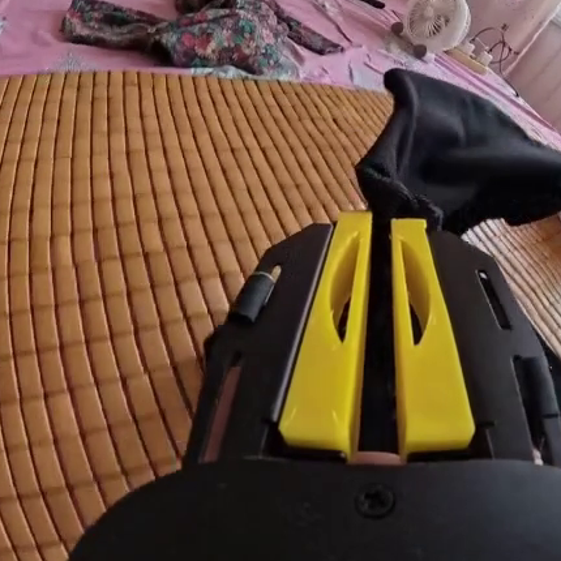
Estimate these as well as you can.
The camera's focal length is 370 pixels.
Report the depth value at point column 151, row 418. 32.6 cm
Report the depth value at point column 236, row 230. 46.1 cm
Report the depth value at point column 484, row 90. 110.1 cm
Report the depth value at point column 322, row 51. 81.9 cm
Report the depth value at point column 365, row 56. 90.6 cm
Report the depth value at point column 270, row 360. 8.0 cm
